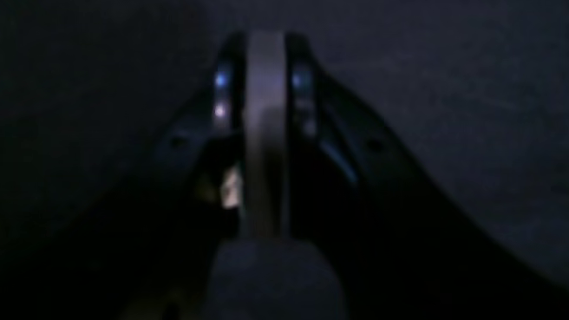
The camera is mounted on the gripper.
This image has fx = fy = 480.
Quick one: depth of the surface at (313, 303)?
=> Around 21.9 centimetres.
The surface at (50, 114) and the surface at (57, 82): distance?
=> Looks like 1.5 centimetres.
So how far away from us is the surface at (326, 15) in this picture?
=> Estimated at 18.8 centimetres.
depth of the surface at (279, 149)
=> Depth: 9.1 centimetres.
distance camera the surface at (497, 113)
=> The camera is 19.5 centimetres from the surface at (497, 113).
